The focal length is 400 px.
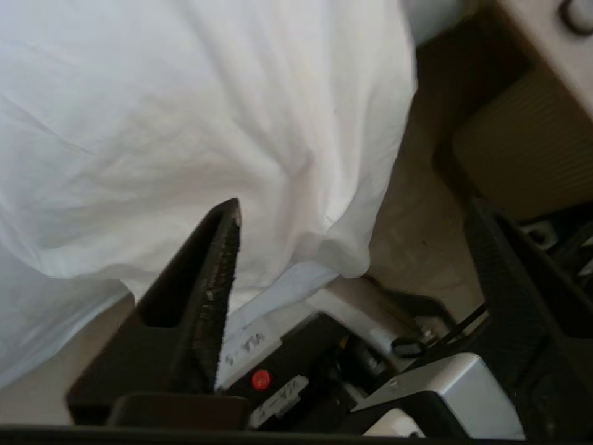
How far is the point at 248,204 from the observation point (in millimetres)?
345

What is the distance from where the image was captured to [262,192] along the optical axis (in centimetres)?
33.9

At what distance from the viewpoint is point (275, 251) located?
1.255ft

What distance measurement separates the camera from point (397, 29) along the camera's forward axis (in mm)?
314

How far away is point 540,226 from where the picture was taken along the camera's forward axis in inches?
29.75

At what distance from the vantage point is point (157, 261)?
1.172ft

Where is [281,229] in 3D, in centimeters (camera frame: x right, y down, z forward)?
(-1.3, 0.6, 36.0)

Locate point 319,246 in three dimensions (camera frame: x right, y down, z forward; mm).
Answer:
(22, 22, 365)

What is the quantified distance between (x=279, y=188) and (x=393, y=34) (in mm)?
151

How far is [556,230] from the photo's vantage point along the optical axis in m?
0.748

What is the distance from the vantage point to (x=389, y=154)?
372 millimetres

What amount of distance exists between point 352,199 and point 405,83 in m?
0.105

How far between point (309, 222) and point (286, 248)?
5.0 cm

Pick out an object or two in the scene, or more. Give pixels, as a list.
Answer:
- duvet (168, 123)
- floor (416, 228)
